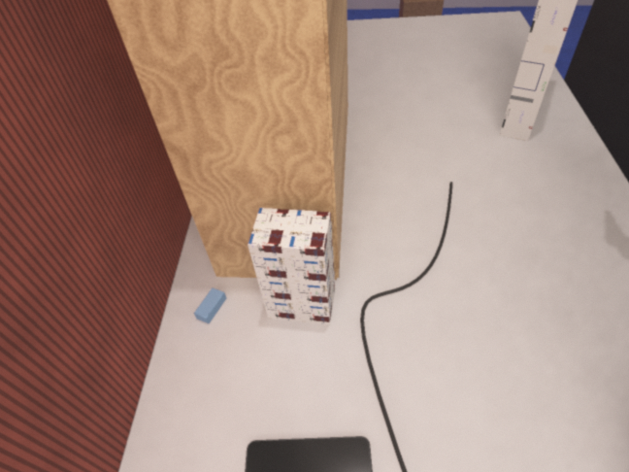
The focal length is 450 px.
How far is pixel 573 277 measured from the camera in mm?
700

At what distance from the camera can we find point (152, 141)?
0.69 meters

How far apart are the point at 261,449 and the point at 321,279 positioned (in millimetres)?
223

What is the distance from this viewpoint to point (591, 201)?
0.80m

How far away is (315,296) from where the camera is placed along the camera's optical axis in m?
0.62

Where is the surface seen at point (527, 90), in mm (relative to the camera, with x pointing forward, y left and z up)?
(851, -404, 275)

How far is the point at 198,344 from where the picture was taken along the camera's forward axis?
668 mm

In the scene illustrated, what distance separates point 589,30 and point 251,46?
1.31m

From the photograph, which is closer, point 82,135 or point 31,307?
point 31,307

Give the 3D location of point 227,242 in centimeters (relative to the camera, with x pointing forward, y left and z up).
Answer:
(67.7, 13.1, -1.0)

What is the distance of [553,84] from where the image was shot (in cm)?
105.2

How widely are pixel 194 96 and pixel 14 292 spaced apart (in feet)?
0.85

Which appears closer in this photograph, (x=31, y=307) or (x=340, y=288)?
(x=31, y=307)

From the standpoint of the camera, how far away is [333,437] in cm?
56.1

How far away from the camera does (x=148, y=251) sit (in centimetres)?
66.0

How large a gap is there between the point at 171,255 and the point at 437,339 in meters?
0.44
